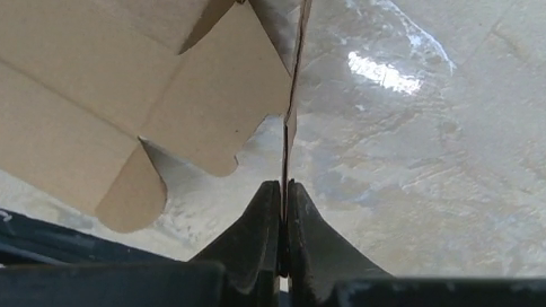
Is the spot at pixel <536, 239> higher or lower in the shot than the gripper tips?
In the shot, the spot at pixel <536, 239> appears lower than the gripper tips.
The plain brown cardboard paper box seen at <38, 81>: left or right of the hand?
Hmm, left.
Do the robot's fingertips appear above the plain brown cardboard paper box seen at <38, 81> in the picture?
No.
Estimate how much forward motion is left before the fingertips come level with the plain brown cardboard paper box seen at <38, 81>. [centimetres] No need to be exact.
It's 6 centimetres.
